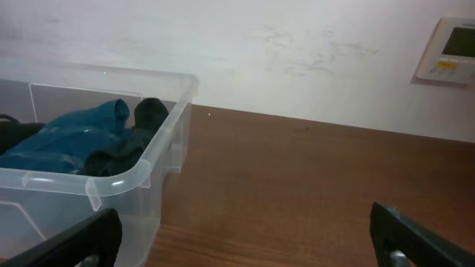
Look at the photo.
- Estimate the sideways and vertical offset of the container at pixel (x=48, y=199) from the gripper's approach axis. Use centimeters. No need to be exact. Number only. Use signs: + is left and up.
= (+14, -5)
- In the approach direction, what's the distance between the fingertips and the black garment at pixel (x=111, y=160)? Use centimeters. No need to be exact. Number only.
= 14
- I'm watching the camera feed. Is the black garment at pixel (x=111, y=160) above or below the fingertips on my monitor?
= above
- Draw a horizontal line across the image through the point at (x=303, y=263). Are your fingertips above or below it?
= above
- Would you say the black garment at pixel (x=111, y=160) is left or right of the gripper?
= left
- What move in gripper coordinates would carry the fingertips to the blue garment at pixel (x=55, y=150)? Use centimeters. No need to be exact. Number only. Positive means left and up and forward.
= (+23, -8, +19)
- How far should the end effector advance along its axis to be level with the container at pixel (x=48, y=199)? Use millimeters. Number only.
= 71
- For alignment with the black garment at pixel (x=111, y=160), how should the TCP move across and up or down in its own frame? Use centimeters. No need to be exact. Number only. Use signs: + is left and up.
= (+13, -6)
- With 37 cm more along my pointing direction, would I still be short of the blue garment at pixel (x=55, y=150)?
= no
